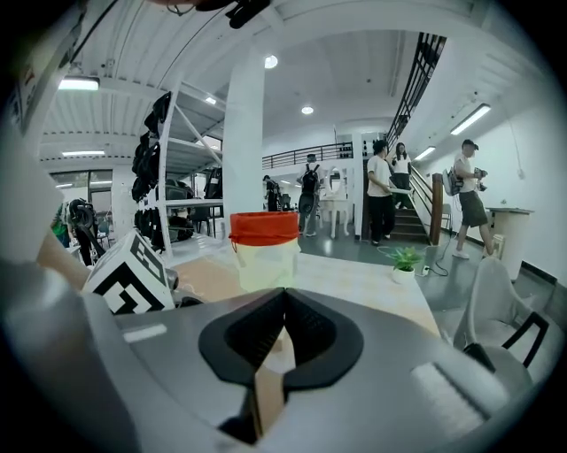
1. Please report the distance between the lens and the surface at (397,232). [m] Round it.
That's 2.20 meters.
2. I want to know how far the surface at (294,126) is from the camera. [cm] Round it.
Its depth is about 578 centimeters.
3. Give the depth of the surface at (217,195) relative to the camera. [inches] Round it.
It's 42 inches away.
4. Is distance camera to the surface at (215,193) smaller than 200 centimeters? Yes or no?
yes
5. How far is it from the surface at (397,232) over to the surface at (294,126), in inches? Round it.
Roughly 252 inches.
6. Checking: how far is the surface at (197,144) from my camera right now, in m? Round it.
That's 0.80 meters.
